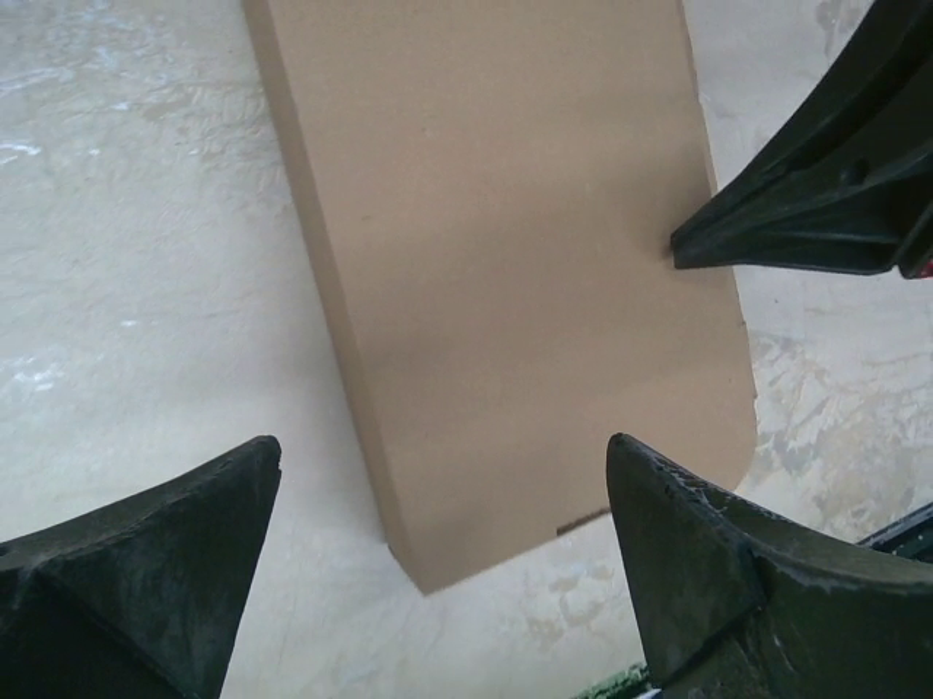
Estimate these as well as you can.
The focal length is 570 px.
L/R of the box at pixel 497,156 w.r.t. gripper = right
